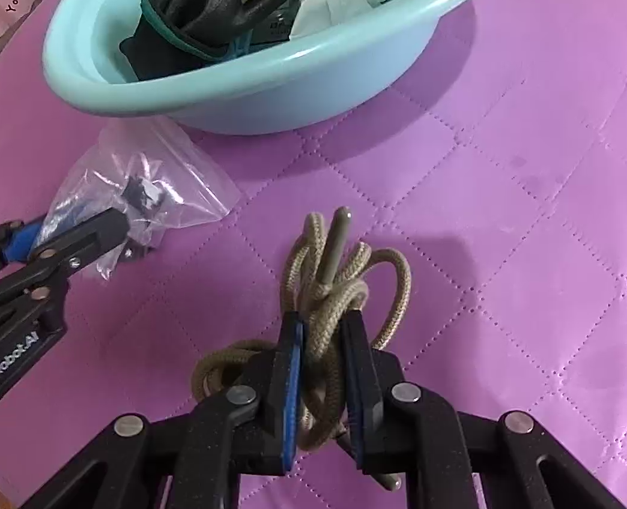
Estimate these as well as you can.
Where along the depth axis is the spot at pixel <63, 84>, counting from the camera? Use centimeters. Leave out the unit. 12.6
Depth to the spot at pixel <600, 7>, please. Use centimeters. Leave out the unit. 16.8
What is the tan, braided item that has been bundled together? A cord or rope
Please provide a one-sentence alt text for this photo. A black robotic gripper holds a bundled tan cord above a purple quilted surface, with a second robotic arm and a light blue basin nearby.
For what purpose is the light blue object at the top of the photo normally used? It is normally used for holding water or items, such as when washing.
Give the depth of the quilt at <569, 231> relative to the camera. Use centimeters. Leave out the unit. 15.2
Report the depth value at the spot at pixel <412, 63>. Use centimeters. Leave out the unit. 17.9
